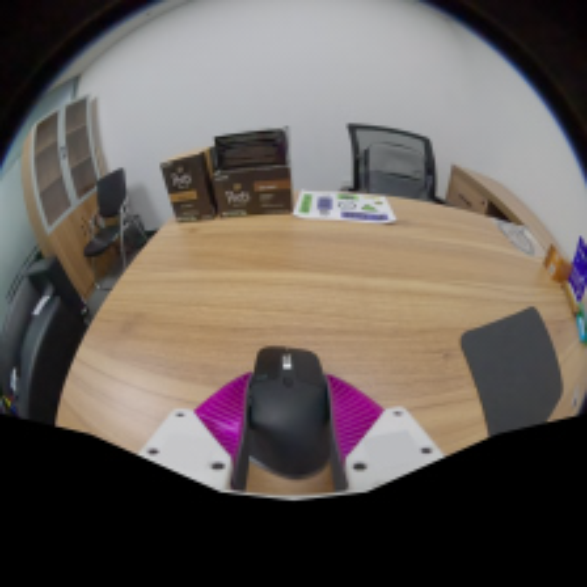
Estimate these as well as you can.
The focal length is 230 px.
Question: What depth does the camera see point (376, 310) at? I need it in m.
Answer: 0.258 meters

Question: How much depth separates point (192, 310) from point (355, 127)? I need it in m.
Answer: 0.511 meters

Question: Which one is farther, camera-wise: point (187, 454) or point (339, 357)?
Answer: point (339, 357)

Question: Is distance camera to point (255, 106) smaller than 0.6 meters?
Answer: no

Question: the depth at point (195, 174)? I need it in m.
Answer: 0.359 meters

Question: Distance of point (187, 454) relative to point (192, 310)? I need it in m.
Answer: 0.228 meters

